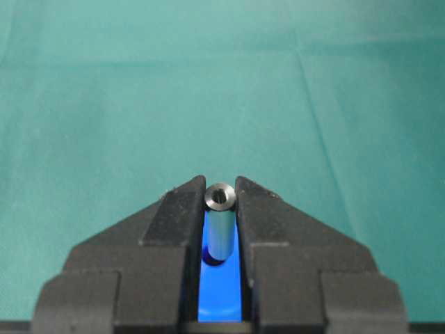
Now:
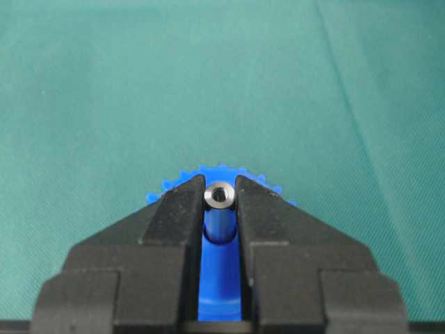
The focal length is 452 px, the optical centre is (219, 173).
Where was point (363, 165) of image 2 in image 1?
[335, 199]
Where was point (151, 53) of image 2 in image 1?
[157, 102]
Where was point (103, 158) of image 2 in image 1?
[117, 194]
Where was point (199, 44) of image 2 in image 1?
[198, 93]
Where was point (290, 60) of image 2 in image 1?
[275, 107]
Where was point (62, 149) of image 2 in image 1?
[83, 185]
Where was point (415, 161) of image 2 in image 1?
[379, 196]
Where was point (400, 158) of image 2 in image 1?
[366, 194]
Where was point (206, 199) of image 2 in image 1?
moved
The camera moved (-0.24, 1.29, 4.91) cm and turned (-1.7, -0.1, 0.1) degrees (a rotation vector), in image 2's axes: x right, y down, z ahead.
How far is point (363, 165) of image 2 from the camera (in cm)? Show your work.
Match in image 1: (335, 199)
Lens distortion: small
Without the rotation = (335, 199) rotated by (1.7, 0.1, -0.1) degrees = (336, 185)
Disparity in x = 336 - 363 = -27 px
Pixels from centre = 336 - 219 = 117 px
Depth = (focal length · move right - pixels from centre · move ahead) / disparity = (452 · (-0.24) - 117 · 4.91) / (-27) = (-108.48 - 574.47) / (-27) = -682.95 / (-27) = 25.3 cm
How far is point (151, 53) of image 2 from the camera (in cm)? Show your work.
Match in image 1: (157, 102)
Lens distortion: small
Without the rotation = (157, 102) rotated by (1.7, 0.1, -0.1) degrees = (157, 88)
Disparity in y = 88 - 53 = 35 px
Pixels from centre = 88 - 173 = -85 px
Depth = (focal length · move down - pixels from centre · move ahead) / disparity = (452 · 1.29 - (-85) · 4.91) / 35 = (583.08 - (-417.35)) / 35 = 1000.43 / 35 = 28.6 cm
